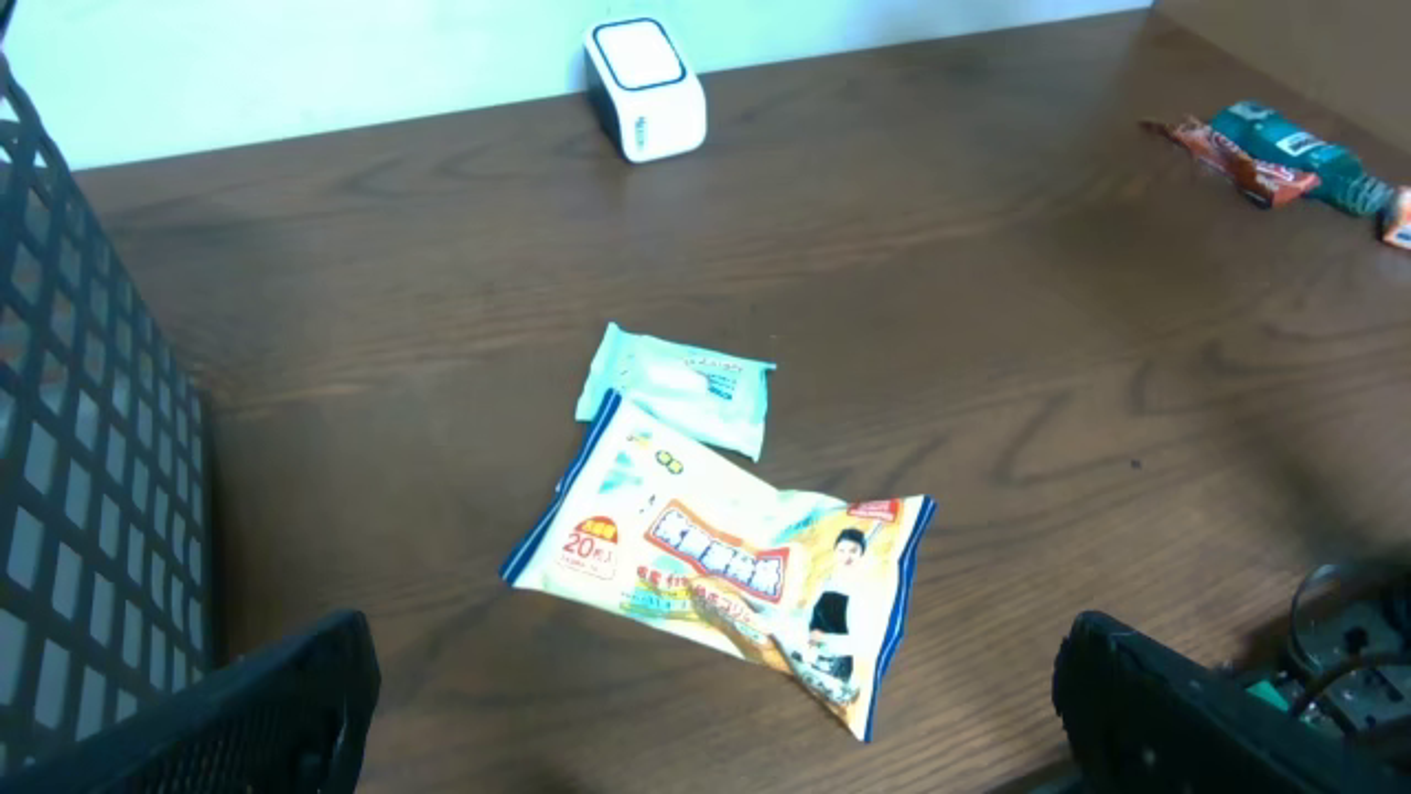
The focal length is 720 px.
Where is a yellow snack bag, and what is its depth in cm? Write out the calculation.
Pixel: (757, 570)
Endpoints: (568, 474), (903, 622)
Apparent size = sqrt((903 - 568)**2 + (622 - 474)**2) = 366 px
Actual size ~ 21.9 cm
Distance from the camera = focal length * actual size / apparent size = 720 * 21.9 / 366 = 43.1 cm
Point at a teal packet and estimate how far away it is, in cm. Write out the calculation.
Pixel: (697, 387)
Endpoints: (589, 370), (765, 409)
Apparent size = sqrt((765 - 589)**2 + (409 - 370)**2) = 180 px
Actual size ~ 12.9 cm
Distance from the camera = focal length * actual size / apparent size = 720 * 12.9 / 180 = 51.6 cm
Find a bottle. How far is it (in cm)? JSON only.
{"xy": [1246, 122], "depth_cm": 77.0}
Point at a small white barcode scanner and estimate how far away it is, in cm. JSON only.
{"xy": [644, 84], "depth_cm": 65.0}
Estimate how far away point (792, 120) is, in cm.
74.9
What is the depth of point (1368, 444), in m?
0.52
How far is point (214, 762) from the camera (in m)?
0.07
